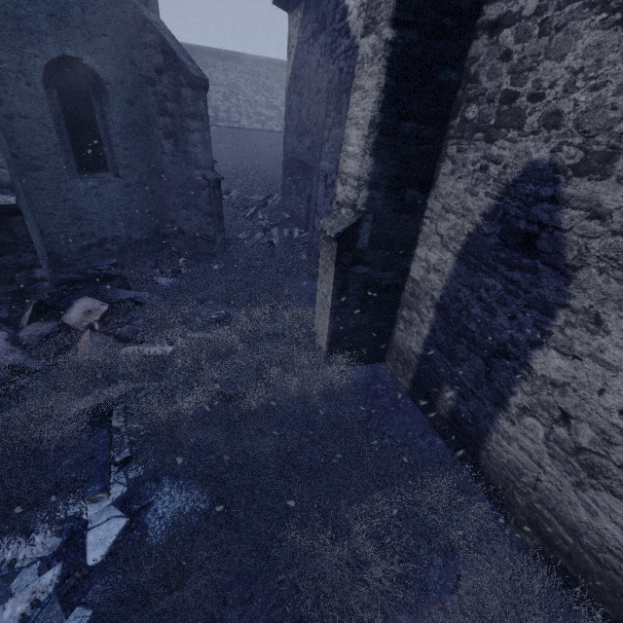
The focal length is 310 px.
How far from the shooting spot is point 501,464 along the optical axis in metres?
3.30

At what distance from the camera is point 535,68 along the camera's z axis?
265 cm

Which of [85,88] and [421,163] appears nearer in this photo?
[421,163]

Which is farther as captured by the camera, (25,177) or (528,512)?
(25,177)

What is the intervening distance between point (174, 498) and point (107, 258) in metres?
5.69

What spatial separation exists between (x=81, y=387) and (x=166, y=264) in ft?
13.6

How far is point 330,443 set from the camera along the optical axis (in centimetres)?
352

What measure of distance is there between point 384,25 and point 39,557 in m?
5.72

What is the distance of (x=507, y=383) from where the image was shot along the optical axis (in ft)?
10.3

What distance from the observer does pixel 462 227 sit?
3.54 meters

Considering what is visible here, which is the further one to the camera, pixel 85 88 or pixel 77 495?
pixel 85 88

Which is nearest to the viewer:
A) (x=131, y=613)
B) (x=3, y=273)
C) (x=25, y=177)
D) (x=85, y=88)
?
(x=131, y=613)

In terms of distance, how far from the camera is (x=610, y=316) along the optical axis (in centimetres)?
229

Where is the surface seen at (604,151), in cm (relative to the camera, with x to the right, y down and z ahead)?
(212, -116, 225)

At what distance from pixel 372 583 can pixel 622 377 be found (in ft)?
8.01

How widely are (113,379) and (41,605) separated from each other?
2.33 m

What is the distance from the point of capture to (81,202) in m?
6.06

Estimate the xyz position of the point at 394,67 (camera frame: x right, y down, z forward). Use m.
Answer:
(0.84, -2.47, 3.15)

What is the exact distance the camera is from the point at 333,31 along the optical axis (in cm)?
627

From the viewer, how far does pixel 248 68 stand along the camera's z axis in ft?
100

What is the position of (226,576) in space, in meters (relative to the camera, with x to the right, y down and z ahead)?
(-0.70, 2.19, 2.57)

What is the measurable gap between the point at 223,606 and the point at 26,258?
5.18 metres

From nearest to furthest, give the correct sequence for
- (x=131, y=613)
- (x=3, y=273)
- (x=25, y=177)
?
(x=131, y=613) → (x=3, y=273) → (x=25, y=177)
